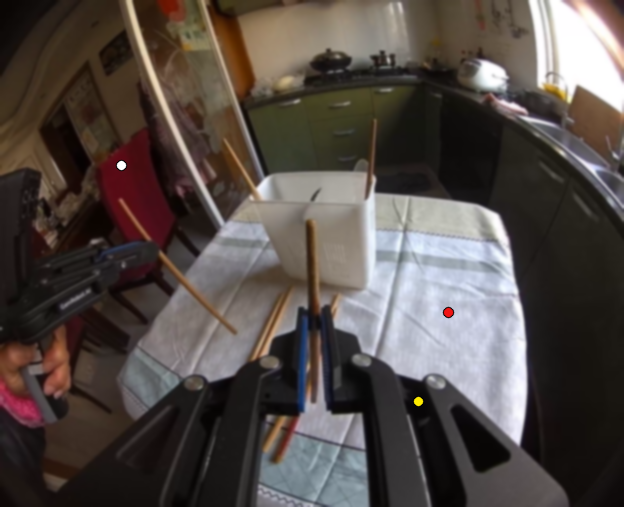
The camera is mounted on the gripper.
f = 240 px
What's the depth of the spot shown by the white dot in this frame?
71.6 cm.
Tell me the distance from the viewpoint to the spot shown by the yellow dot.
6.5 cm.
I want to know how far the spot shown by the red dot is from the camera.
28.5 cm.
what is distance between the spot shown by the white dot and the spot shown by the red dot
116.1 cm.
